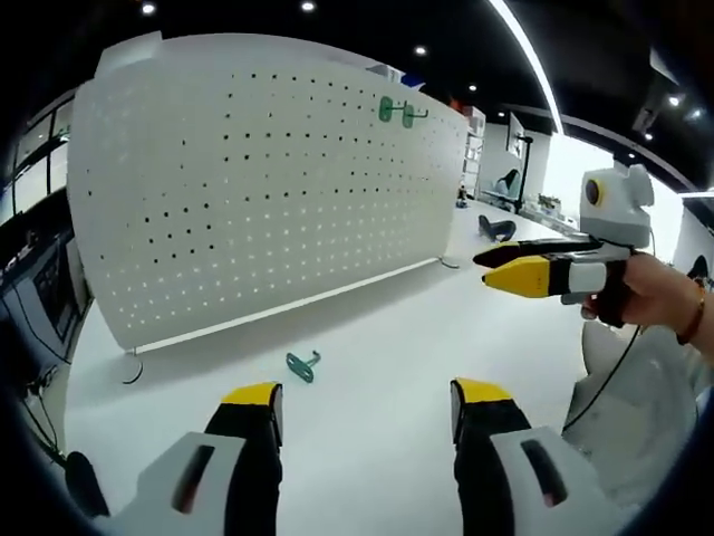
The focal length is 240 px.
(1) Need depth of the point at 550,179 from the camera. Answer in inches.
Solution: Roughly 140 inches from the viewpoint.
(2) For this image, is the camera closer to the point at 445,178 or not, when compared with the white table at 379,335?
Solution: no
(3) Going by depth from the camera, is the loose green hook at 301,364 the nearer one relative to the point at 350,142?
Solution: yes
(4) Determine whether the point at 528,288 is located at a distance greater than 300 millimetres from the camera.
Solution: no
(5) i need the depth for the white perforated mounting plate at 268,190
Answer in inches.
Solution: Maybe 10 inches.
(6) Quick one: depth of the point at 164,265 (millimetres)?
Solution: That's 210 millimetres.
